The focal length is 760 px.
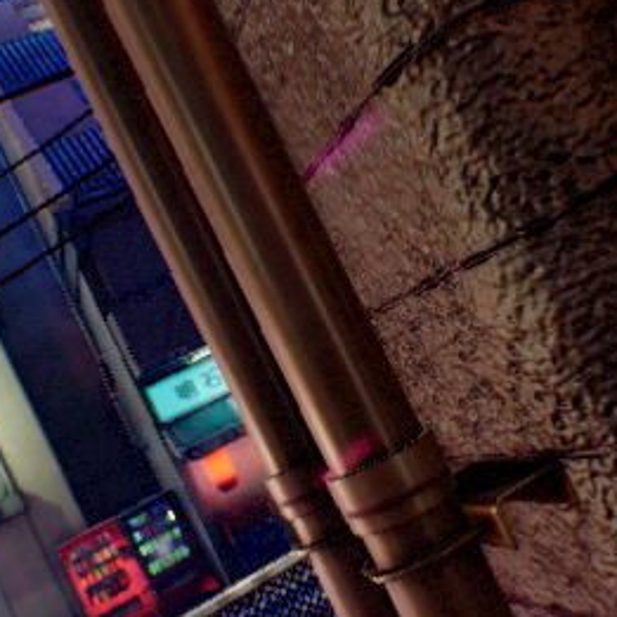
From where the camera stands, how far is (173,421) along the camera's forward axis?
14.1 m

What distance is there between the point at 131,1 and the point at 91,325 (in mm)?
15858

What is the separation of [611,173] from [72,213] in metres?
12.7

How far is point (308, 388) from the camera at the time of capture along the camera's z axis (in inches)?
57.2

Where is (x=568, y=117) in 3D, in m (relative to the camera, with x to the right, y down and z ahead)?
(0.46, -0.34, 1.33)

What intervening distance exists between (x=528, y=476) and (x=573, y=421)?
0.14 metres

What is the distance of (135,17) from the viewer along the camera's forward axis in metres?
1.49

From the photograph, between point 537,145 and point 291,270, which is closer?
point 537,145

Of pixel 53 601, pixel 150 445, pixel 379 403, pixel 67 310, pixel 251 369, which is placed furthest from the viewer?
pixel 67 310

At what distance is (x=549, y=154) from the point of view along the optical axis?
1.33 metres

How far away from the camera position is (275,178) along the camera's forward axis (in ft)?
4.80

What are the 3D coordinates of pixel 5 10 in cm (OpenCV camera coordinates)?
(-677, -671, 1761)

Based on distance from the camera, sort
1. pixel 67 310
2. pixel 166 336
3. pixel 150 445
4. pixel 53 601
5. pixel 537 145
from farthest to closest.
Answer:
1. pixel 67 310
2. pixel 150 445
3. pixel 53 601
4. pixel 166 336
5. pixel 537 145

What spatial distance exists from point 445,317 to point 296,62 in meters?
0.68

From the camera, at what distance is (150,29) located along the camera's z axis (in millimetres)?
1482

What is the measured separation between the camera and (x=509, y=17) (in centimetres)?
134

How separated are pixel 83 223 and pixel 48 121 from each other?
2.85 m

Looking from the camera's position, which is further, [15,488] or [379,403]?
[15,488]

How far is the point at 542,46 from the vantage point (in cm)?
134

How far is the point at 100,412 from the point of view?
17856 millimetres

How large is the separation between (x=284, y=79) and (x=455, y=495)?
3.42 ft

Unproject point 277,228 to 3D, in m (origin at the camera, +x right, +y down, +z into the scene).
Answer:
(-0.05, -0.15, 1.45)

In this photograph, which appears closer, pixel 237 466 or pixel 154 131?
pixel 154 131
